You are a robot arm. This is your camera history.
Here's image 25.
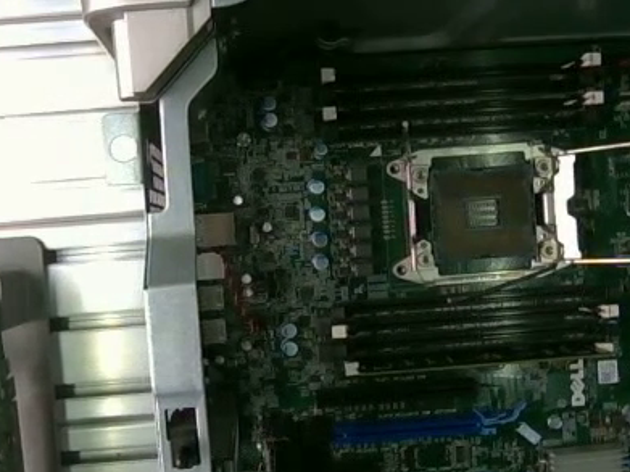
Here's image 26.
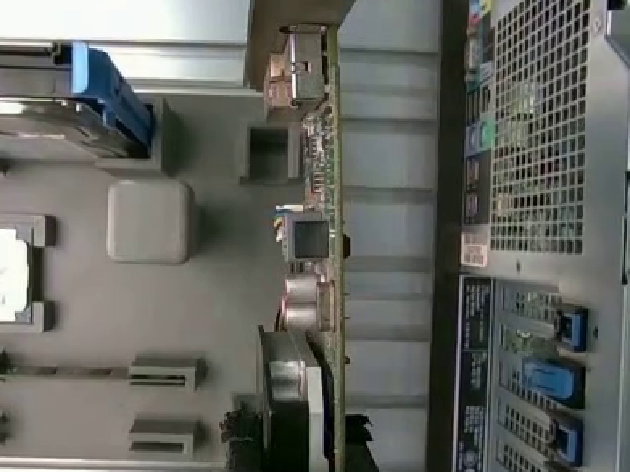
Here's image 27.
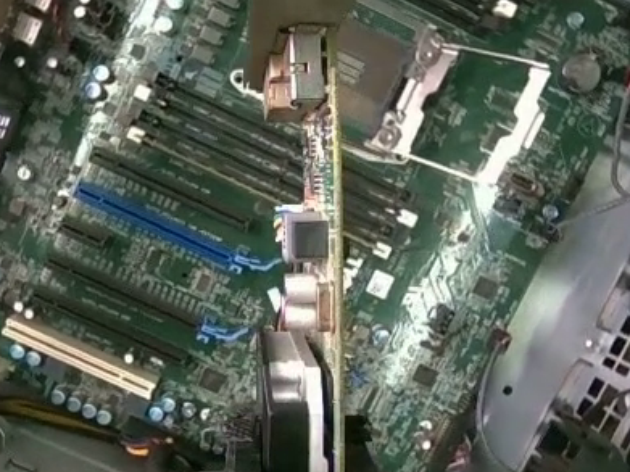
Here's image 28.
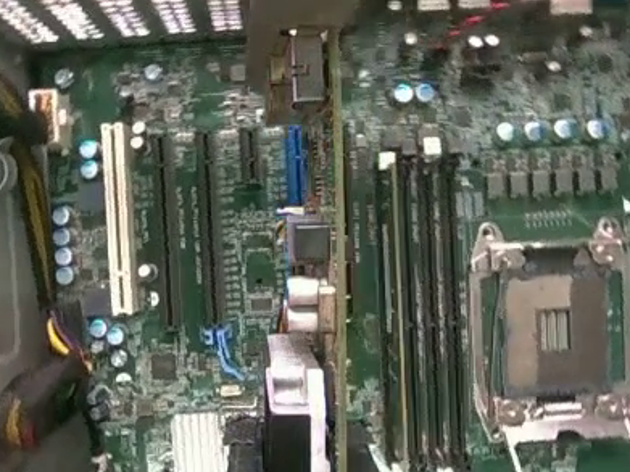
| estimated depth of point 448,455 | 11.7in |
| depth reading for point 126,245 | 10.9in |
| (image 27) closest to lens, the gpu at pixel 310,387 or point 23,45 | the gpu at pixel 310,387 |
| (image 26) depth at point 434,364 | 14.0in |
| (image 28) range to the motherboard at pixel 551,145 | 11.9in |
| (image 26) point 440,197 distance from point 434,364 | 3.6in |
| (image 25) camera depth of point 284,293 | 13.8in |
